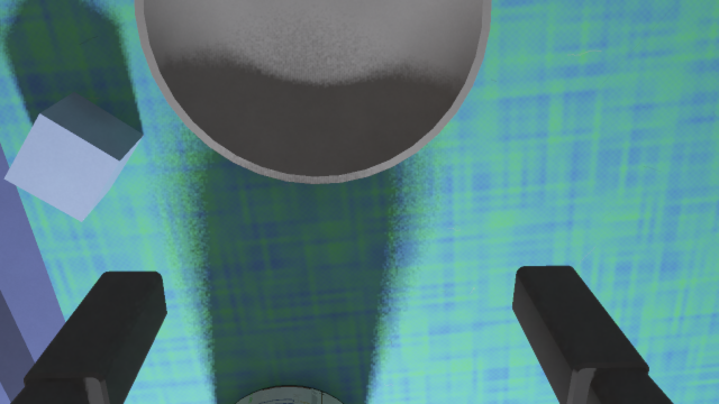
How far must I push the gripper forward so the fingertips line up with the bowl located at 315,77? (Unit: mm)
138 millimetres
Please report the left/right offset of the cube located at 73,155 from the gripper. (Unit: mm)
left by 95 millimetres
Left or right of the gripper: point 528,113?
right
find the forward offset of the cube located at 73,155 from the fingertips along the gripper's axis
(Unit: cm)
11.2 centimetres
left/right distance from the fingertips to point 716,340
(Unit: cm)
right by 18.8 centimetres
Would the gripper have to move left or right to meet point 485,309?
right
